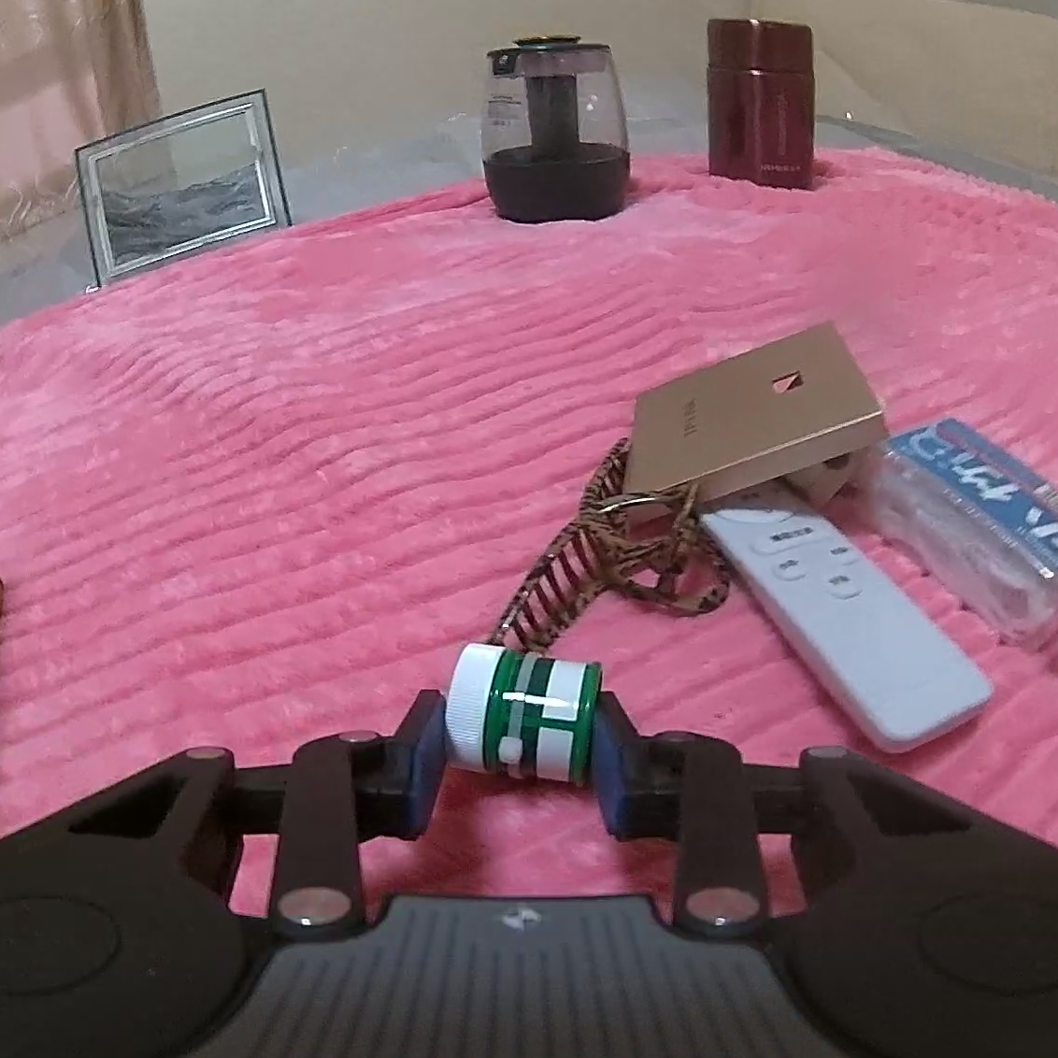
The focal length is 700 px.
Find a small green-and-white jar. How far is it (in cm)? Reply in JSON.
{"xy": [524, 724], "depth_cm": 14.0}
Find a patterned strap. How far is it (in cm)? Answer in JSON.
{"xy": [613, 564], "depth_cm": 21.1}
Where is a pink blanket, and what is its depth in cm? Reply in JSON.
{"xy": [314, 466], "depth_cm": 27.3}
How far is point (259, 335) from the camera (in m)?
0.376
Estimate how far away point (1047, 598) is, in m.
0.159
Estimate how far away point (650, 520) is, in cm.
21.9
